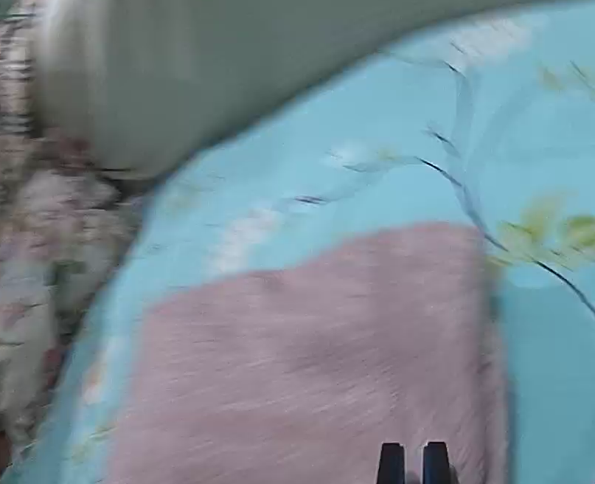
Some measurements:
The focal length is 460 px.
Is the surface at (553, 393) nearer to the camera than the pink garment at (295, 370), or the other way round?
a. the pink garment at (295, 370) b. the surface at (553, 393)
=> b
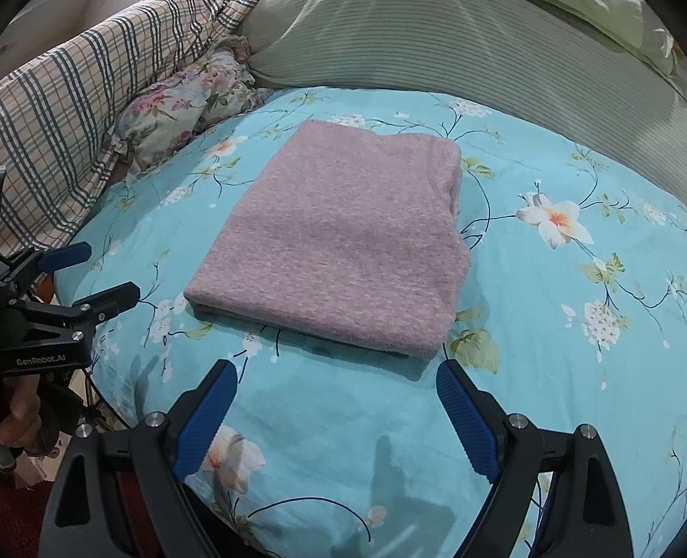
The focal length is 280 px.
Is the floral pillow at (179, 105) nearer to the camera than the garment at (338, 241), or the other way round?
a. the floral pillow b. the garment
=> b
